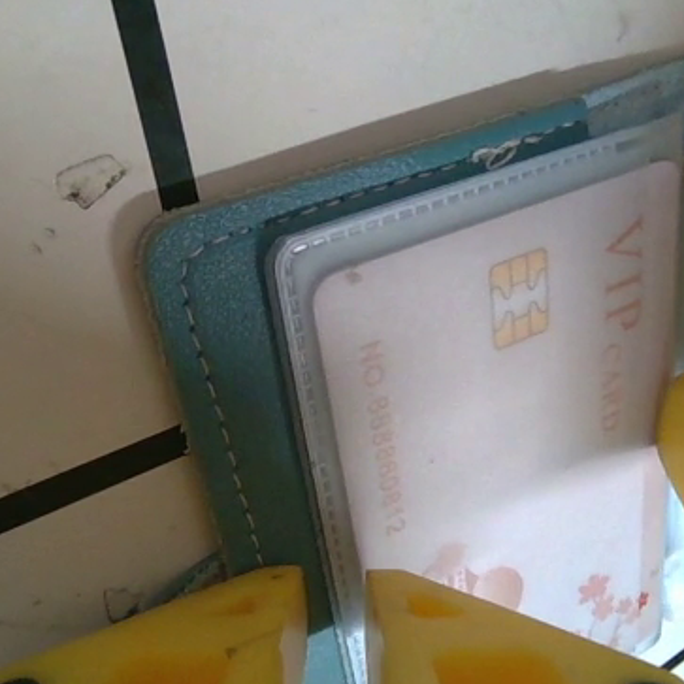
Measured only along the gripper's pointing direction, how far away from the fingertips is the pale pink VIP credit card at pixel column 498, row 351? 0.015 m from the fingertips.
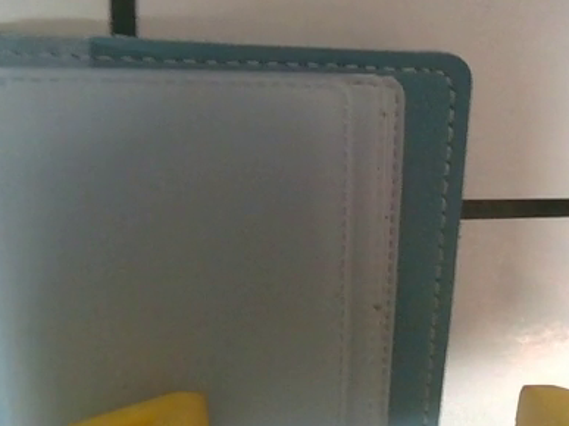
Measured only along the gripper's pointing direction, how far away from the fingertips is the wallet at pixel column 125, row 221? 0.011 m from the fingertips.
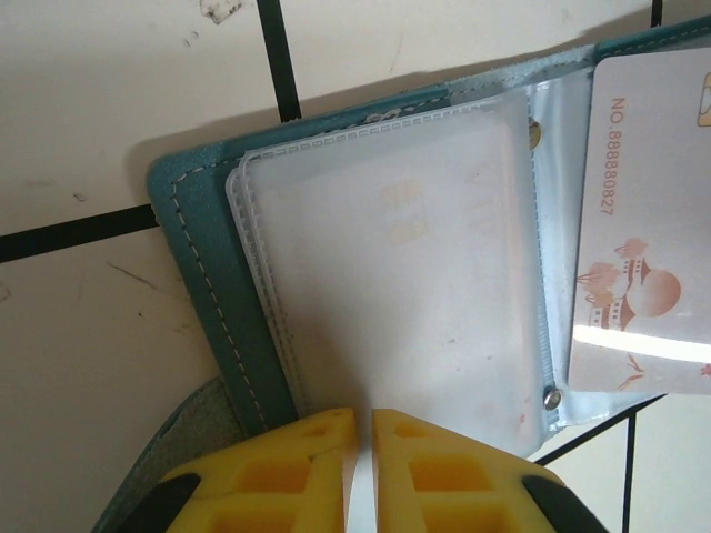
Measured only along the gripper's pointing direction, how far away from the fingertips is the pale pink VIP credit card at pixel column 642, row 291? 0.027 m from the fingertips.
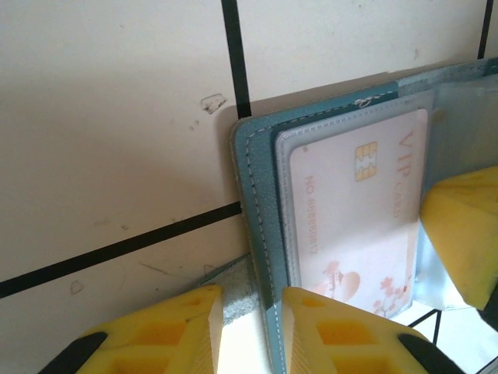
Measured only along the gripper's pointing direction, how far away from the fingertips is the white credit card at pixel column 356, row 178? 0.021 m from the fingertips.
